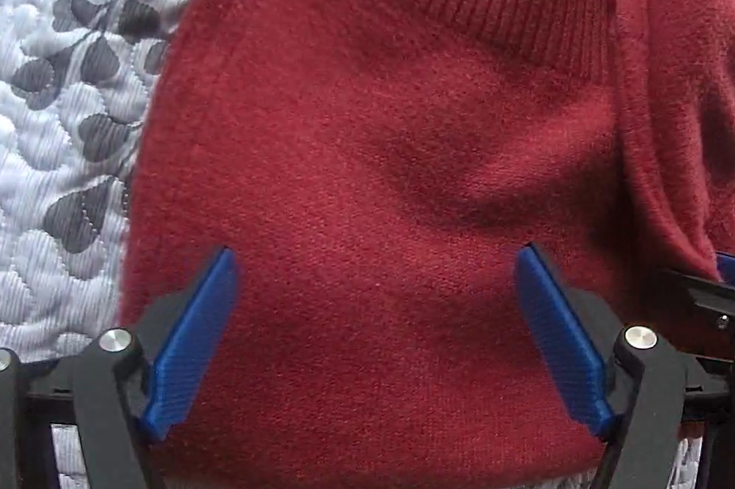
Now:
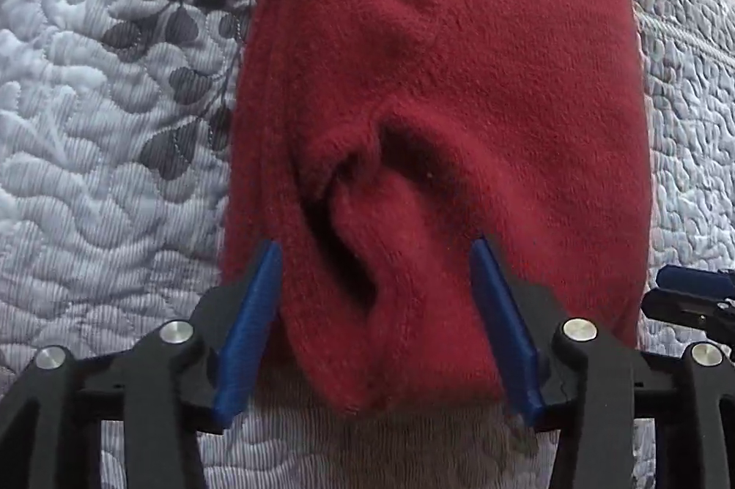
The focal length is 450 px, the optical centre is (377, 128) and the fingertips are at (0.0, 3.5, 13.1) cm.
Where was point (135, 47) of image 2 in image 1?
[47, 90]
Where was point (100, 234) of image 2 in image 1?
[2, 308]
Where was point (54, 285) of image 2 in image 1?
out of view
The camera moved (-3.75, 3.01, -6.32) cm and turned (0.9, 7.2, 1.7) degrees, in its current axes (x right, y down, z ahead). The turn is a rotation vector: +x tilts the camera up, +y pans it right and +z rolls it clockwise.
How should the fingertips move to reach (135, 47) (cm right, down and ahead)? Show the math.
Match in image 1: (47, 90)
Lens distortion: too large to triangulate
Depth ≈ 19.5 cm
Right of the camera ≈ -11.8 cm
Down from the camera ≈ -4.0 cm
Offset = (right, down, depth) − fingertips = (-11.8, -4.0, 19.5) − (0.0, 3.5, 13.1) = (-11.8, -7.5, 6.4) cm
Between the fingers? no
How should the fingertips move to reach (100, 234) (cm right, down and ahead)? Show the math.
Match in image 1: (2, 308)
Lens distortion: too large to triangulate
Depth ≈ 16.0 cm
Right of the camera ≈ -11.7 cm
Down from the camera ≈ 4.5 cm
Offset = (right, down, depth) − fingertips = (-11.7, 4.5, 16.0) − (0.0, 3.5, 13.1) = (-11.7, 1.0, 2.9) cm
Between the fingers? no
